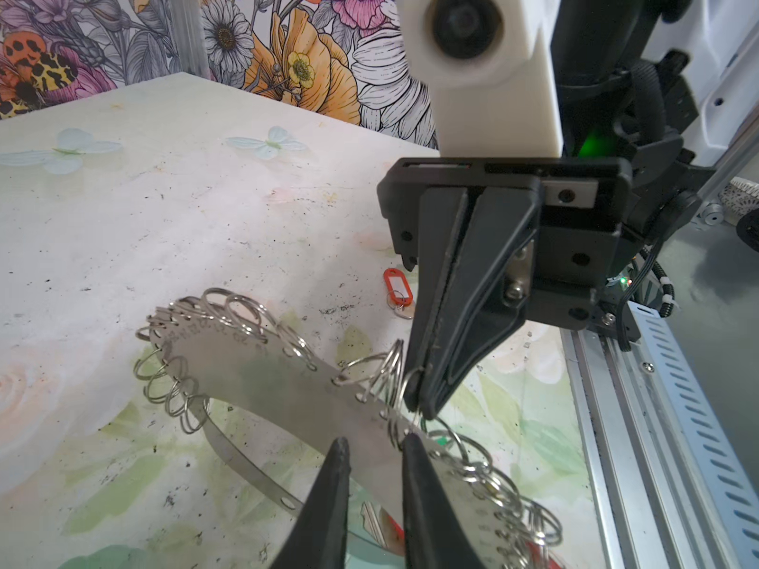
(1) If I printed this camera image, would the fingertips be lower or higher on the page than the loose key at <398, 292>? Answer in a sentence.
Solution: In the camera image, the fingertips appear lower than the loose key at <398, 292>.
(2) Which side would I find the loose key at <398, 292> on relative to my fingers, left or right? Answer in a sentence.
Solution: Measured against the claw, the loose key at <398, 292> lies right.
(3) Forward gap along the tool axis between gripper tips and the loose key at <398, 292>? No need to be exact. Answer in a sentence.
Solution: Projected onto the approach axis, the distance from the fingertips to the loose key at <398, 292> comes to 21 centimetres.
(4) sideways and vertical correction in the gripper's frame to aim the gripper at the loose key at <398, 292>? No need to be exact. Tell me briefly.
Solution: The gripper should go 2 centimetres right and 7 centimetres down.
